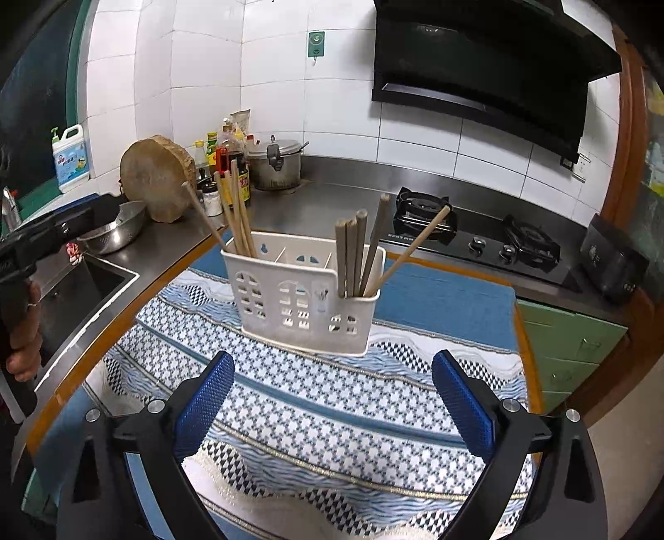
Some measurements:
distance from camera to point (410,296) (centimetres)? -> 44.6 cm
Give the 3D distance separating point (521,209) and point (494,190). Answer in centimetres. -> 15.8 cm
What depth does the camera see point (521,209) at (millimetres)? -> 844 mm
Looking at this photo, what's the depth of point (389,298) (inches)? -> 17.5 in
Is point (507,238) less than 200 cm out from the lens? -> yes
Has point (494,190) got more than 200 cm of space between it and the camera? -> no
